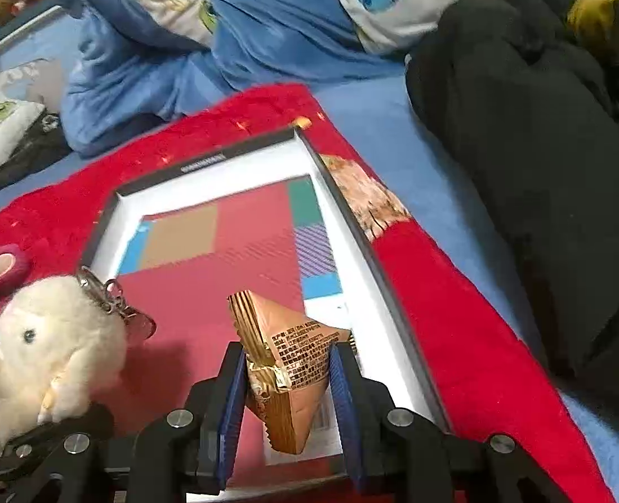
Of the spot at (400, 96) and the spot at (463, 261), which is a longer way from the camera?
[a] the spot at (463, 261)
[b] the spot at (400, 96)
b

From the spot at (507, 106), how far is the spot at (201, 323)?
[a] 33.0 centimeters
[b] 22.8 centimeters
b

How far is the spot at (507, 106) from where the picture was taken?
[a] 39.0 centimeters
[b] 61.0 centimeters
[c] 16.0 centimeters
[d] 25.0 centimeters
c

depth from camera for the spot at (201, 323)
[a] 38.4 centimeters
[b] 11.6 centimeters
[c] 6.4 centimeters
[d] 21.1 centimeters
d

